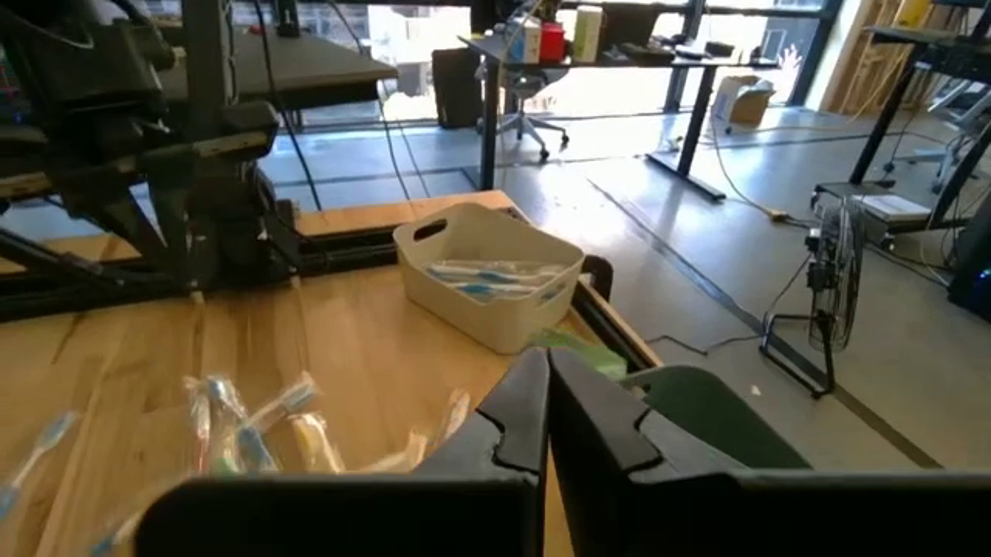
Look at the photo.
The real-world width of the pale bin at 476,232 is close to 8.8 in.
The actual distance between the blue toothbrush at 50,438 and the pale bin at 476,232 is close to 18.0 in.
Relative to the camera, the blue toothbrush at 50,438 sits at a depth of 15.9 in.
